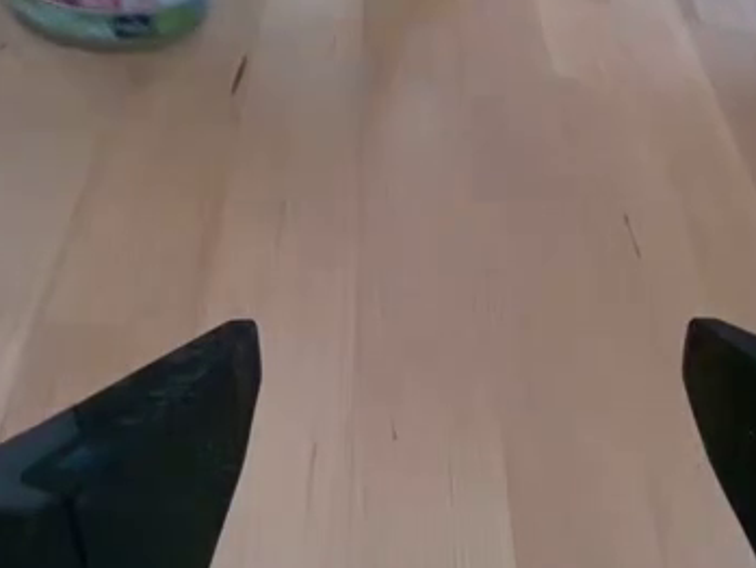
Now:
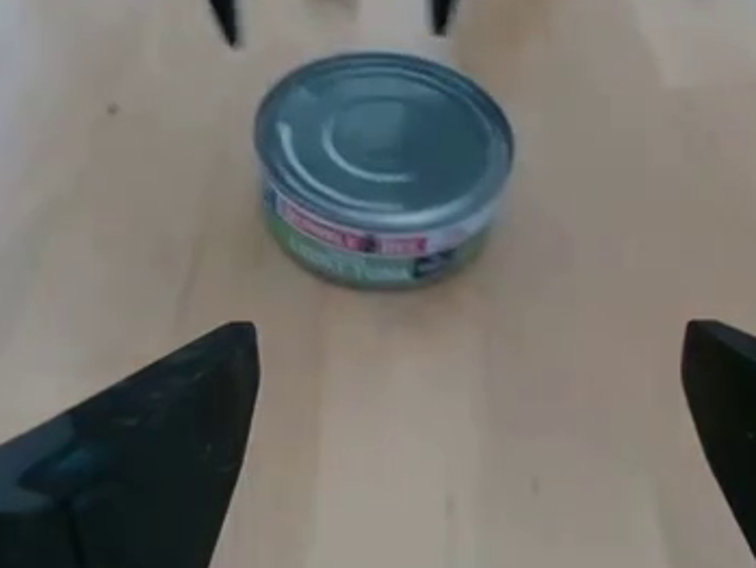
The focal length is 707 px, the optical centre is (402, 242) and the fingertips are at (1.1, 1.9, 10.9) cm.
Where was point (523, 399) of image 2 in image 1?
[390, 351]
